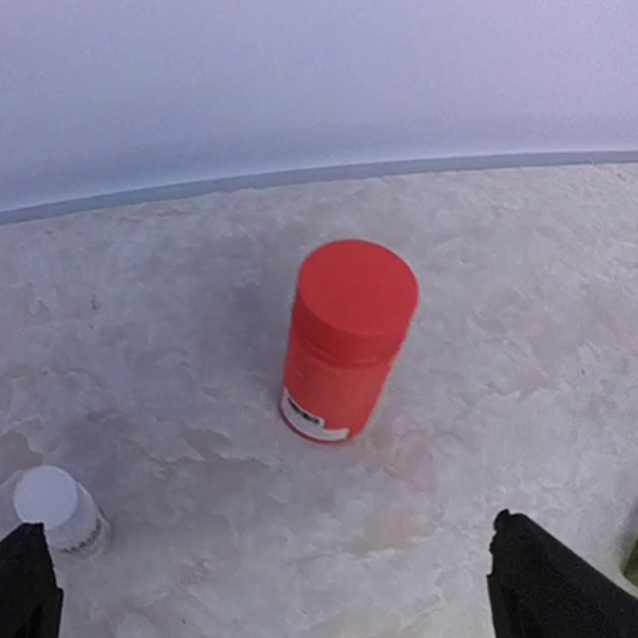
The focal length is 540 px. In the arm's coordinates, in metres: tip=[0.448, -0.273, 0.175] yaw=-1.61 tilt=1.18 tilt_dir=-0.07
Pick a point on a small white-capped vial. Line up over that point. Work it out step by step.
Small white-capped vial: at (54, 507)
Going straight down, the gripper lands at: (245, 629)
Offset right in the image ≈ -0.082 m
Offset up in the image ≈ 0.040 m
Image right, in the arm's axes = (cos(yaw), sin(yaw)) = (cos(-1.61), sin(-1.61)) = (-0.039, -0.999)
Image up, in the arm's axes = (-sin(yaw), cos(yaw)) = (0.999, -0.039)
Move = offset right · image right + offset up · image up = -0.082 · (-0.039, -0.999) + 0.040 · (0.999, -0.039) = (0.043, 0.080) m
New position = tip + move = (0.448, -0.273) + (0.043, 0.080) = (0.491, -0.193) m
Length of the move = √(0.043² + 0.080²) = 0.091 m
Already lined up (within 0.02 m)? 0.091 ≥ 0.02, so no
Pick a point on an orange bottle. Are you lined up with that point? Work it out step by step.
Orange bottle: at (344, 341)
Going straight down, the gripper lands at: (245, 629)
Offset right in the image ≈ 0.034 m
Offset up in the image ≈ 0.099 m
Image right, in the arm's axes = (cos(yaw), sin(yaw)) = (cos(-1.61), sin(-1.61)) = (-0.039, -0.999)
Image up, in the arm's axes = (-sin(yaw), cos(yaw)) = (0.999, -0.039)
Move = offset right · image right + offset up · image up = 0.034 · (-0.039, -0.999) + 0.099 · (0.999, -0.039) = (0.098, -0.038) m
New position = tip + move = (0.448, -0.273) + (0.098, -0.038) = (0.546, -0.311) m
Length of the move = √(0.098² + (-0.038)²) = 0.105 m
Lined up (within 0.02 m)? 0.105 ≥ 0.02, so no
